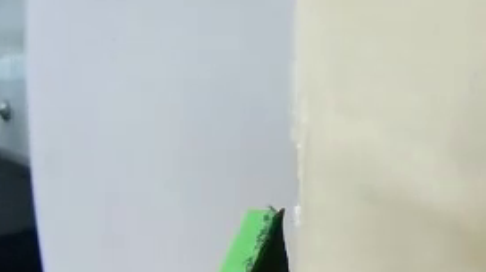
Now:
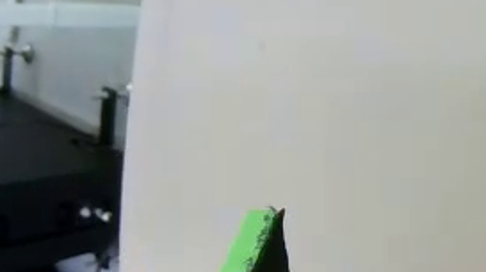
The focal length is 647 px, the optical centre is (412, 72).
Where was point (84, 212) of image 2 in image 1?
hidden
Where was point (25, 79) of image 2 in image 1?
[5, 136]
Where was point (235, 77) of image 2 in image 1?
[106, 94]
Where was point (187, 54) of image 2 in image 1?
[68, 79]
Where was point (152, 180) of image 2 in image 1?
[59, 206]
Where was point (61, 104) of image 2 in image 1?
hidden
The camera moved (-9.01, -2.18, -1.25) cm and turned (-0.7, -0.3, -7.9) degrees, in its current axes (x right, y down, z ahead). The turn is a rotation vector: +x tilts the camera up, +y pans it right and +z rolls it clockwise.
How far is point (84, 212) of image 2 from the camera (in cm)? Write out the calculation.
In image 1: hidden, so can't triangulate
Depth by eye ≈ 148.4 cm
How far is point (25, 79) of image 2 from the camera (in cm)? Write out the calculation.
In image 1: (5, 136)
Lens distortion: too large to triangulate
Depth by eye ≈ 201.6 cm
